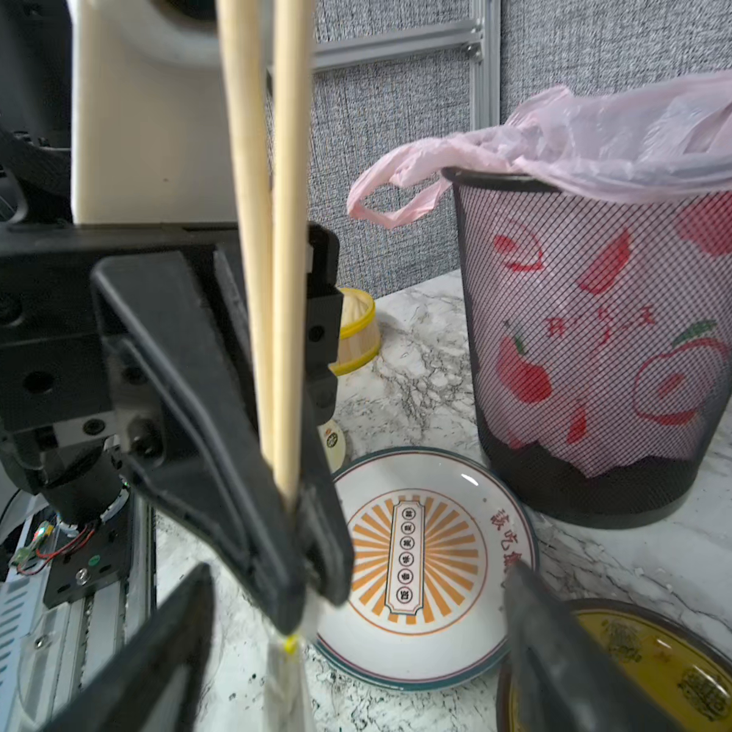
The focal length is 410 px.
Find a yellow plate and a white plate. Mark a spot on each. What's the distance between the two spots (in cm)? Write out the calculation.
Yellow plate: pixel (677, 649), depth ≈ 25.4 cm
White plate: pixel (413, 494), depth ≈ 39.8 cm
Difference across the image ≈ 15.3 cm
Depth difference = 39.8 - 25.4 = 14.4 cm
Straight-line distance = √(difference across the image² + depth difference²) = √(15.3² + 14.4²) = 21.0 cm
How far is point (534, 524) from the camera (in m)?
0.358
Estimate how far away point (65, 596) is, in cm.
36.6
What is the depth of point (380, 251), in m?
0.850
